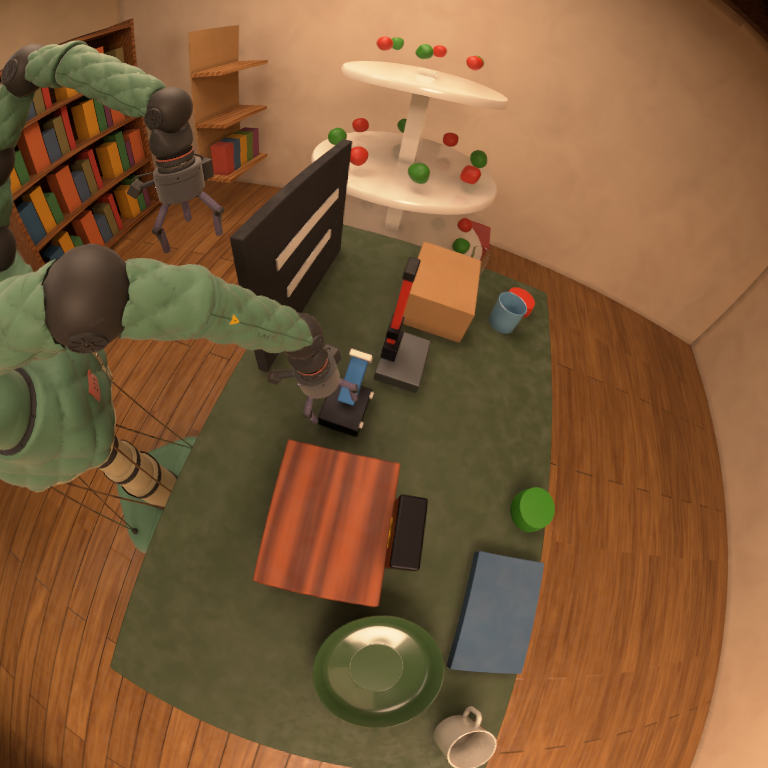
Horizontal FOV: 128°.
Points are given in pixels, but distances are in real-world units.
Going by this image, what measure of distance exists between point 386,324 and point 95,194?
2677 mm

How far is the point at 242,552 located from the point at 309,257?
2.421 feet

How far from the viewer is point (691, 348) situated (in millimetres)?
2749

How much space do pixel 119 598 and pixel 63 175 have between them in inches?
106.12

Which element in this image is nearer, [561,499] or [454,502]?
[454,502]

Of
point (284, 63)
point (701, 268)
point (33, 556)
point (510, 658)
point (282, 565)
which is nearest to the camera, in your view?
point (282, 565)

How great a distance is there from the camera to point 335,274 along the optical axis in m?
1.093

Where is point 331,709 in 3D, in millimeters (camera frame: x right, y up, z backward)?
(-101, -624, -446)

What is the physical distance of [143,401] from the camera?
5.155 ft

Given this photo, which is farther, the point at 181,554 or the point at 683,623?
the point at 683,623

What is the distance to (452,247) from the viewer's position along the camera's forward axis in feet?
5.633

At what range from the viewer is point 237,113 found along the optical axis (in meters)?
1.829

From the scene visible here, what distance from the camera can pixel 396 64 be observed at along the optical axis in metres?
1.214

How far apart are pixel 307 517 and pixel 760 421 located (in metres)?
3.498

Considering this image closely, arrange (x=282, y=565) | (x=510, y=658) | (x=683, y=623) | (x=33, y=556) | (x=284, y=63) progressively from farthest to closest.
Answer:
1. (x=284, y=63)
2. (x=683, y=623)
3. (x=33, y=556)
4. (x=510, y=658)
5. (x=282, y=565)

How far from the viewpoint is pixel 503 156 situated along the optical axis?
2.098 metres

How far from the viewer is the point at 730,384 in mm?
2095

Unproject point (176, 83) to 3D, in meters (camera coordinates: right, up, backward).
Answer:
(-1.917, 2.776, -1.895)

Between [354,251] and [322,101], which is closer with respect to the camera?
[354,251]

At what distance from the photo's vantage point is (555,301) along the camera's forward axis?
2.544 m

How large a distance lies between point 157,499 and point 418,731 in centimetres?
114.0

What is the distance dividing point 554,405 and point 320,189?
185.7 cm

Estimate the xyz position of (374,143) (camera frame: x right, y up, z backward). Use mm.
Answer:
(-52, 1311, -1564)
